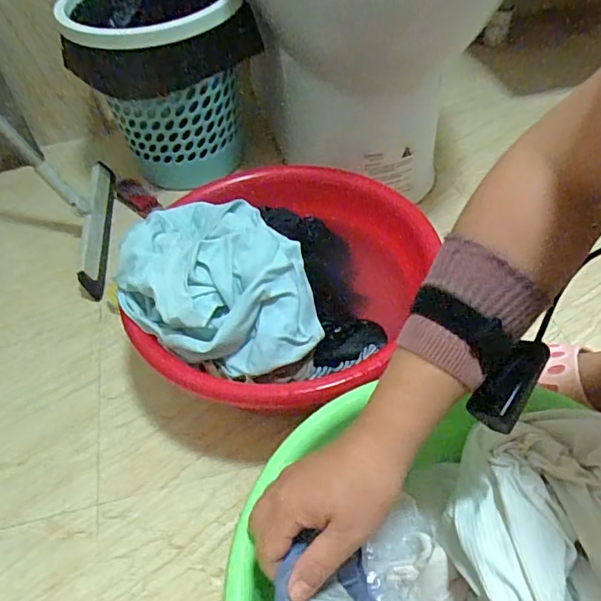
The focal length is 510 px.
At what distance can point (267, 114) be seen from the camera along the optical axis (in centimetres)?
86.2

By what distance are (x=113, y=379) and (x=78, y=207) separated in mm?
299

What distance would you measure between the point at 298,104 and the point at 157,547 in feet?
2.191

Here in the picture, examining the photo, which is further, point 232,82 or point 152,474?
point 232,82

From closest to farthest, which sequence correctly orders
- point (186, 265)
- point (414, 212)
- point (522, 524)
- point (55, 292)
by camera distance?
point (522, 524)
point (186, 265)
point (414, 212)
point (55, 292)

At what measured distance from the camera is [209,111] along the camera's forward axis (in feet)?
2.644

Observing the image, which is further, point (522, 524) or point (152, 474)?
point (152, 474)

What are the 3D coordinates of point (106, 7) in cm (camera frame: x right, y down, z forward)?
(-29.1, -43.8, 80.1)

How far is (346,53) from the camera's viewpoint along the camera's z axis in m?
0.711

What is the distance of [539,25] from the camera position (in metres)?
0.920

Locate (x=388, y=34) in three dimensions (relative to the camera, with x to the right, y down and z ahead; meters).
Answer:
(0.111, -0.332, 0.666)

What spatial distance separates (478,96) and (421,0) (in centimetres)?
47.2

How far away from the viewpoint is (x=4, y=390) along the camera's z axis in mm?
652

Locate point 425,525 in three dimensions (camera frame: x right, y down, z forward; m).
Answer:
(0.119, 0.213, 0.473)

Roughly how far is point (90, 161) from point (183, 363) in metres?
0.576

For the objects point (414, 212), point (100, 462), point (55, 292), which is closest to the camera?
point (100, 462)

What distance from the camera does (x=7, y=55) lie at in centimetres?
92.1

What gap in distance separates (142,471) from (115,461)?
0.037m

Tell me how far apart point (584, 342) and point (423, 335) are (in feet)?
1.395

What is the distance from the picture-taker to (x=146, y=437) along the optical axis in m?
0.598

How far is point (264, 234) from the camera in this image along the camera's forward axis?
1.800 ft

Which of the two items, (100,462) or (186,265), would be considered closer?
(186,265)

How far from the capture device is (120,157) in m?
0.913
